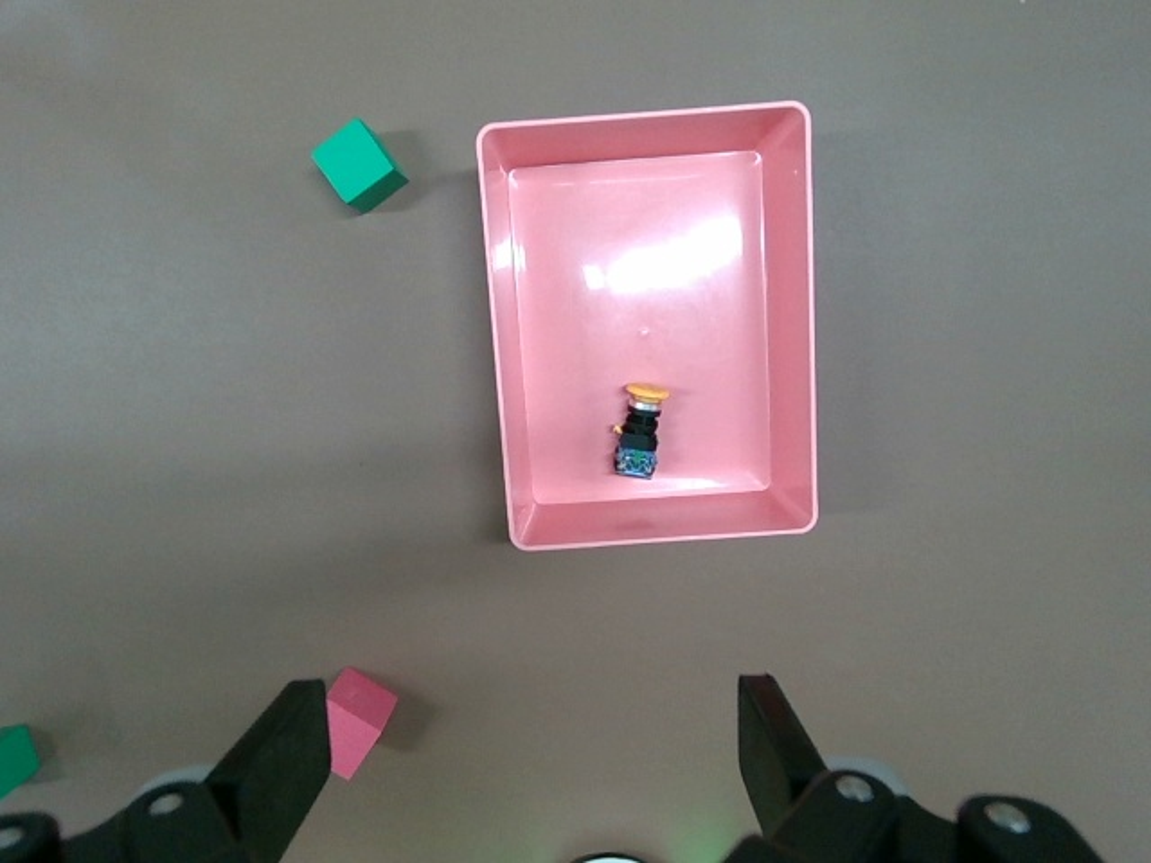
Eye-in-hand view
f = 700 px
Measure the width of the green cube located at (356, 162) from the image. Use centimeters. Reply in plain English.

A gripper closing on the green cube located at (356, 162) needs an opening of about 5.5 centimeters.

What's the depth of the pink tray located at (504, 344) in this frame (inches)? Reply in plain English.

The camera is separated from the pink tray located at (504, 344) by 21.8 inches.

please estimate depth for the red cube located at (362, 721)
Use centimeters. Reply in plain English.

Measured from the camera, the red cube located at (362, 721) is 63.0 centimeters away.

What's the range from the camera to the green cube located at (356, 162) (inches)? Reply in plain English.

Looking through the camera, the green cube located at (356, 162) is about 21.7 inches away.

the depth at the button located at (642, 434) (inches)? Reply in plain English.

The button located at (642, 434) sits 23.7 inches from the camera.

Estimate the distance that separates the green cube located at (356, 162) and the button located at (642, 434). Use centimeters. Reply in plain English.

The Euclidean distance from the green cube located at (356, 162) to the button located at (642, 434) measures 32.1 centimeters.

